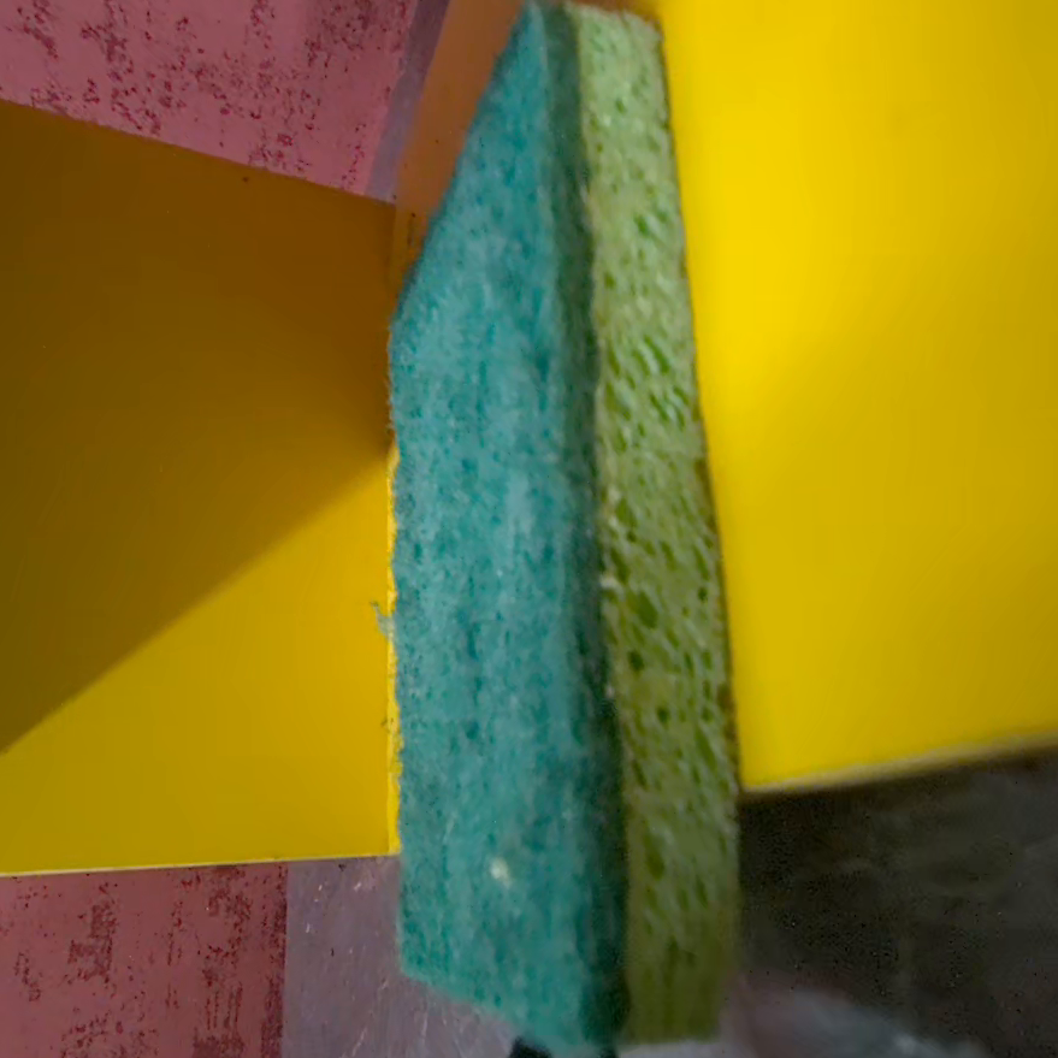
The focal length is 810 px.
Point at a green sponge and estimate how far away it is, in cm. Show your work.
Pixel: (559, 578)
Edges: (547, 1), (572, 1054)
Apparent size = sqrt((572 - 547)^2 + (1054 - 1)^2) = 1053 px
True size: about 11.1 cm
Distance = focal length * true size / apparent size = 810 * 11.1 / 1053 = 8.5 cm
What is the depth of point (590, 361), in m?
0.09
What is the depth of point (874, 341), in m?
0.07
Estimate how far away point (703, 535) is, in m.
0.09
